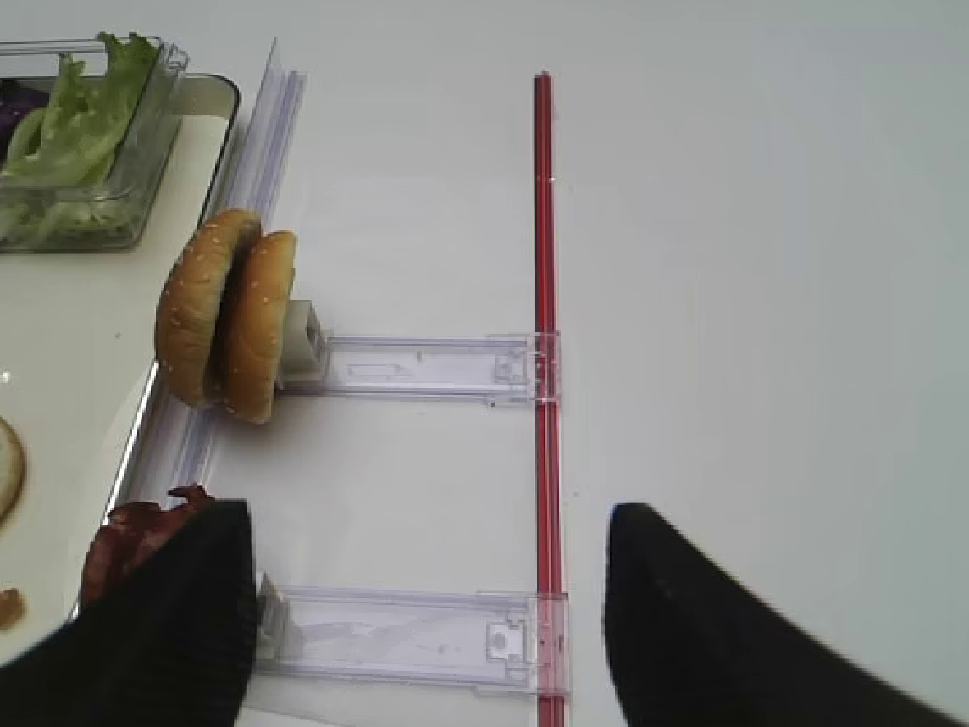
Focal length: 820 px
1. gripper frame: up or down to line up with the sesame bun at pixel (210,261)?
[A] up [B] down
B
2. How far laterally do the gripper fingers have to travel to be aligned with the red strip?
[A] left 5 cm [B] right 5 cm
B
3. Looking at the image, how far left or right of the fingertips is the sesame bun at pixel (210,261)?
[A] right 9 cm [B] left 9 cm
B
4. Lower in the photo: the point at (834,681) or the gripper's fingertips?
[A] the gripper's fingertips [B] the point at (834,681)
B
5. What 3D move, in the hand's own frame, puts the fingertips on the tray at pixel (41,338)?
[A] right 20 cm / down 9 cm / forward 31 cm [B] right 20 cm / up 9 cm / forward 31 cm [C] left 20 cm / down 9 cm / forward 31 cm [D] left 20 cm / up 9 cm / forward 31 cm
C
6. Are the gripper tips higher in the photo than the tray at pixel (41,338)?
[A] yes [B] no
B
